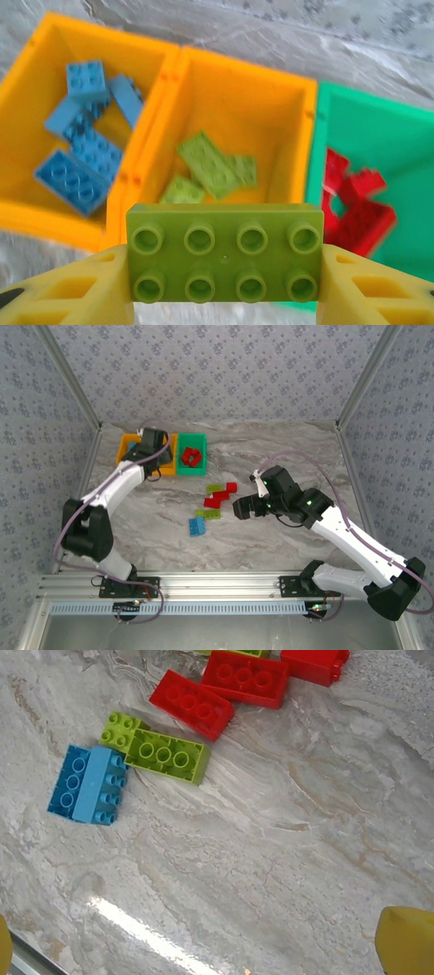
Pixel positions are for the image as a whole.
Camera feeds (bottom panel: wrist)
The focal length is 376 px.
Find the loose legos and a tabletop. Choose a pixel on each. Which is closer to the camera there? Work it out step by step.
Loose legos: at (207, 710), depth ≈ 30.0 cm
Tabletop: at (360, 805), depth ≈ 27.0 cm
Depths: 27.0 < 30.0
Closer: tabletop
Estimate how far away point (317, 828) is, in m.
0.277
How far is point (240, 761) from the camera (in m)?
0.304
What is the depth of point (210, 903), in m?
0.293
